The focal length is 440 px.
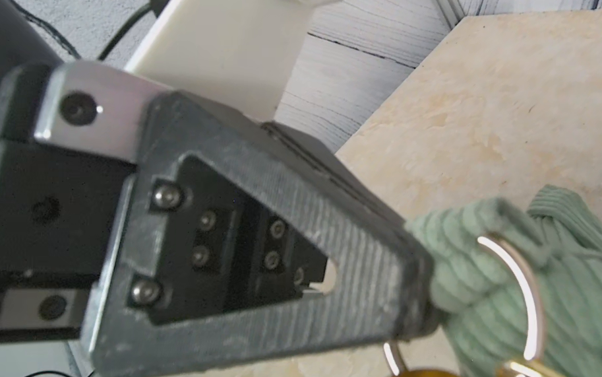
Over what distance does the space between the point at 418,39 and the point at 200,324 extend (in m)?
0.709

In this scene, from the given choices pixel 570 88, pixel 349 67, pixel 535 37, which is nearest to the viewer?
pixel 570 88

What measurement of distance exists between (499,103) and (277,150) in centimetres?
47.2

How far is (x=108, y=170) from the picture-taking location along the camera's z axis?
124mm

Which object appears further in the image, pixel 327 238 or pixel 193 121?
pixel 193 121

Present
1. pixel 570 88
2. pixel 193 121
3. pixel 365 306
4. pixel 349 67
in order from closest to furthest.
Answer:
pixel 365 306, pixel 193 121, pixel 570 88, pixel 349 67

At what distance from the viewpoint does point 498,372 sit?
75 mm

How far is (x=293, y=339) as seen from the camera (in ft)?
0.291

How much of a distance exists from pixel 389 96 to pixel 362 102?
0.058 m

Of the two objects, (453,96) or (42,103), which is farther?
(453,96)

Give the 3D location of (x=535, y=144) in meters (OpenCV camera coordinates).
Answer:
(0.244, -0.041, 0.417)

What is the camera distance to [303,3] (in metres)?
0.136

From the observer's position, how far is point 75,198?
121 millimetres

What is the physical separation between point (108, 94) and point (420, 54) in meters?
0.700

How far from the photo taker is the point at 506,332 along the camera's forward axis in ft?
0.244

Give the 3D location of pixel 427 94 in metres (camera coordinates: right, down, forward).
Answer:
(0.187, -0.127, 0.617)

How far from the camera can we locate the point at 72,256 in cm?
12.1

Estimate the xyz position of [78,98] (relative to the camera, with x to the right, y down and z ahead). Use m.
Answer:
(-0.049, -0.020, 0.116)

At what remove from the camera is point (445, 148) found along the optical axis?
0.511 m

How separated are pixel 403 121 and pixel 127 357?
54.9cm

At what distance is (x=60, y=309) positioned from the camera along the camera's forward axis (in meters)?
0.129

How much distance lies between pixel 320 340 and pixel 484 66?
0.574 meters

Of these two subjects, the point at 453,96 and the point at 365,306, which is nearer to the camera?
the point at 365,306
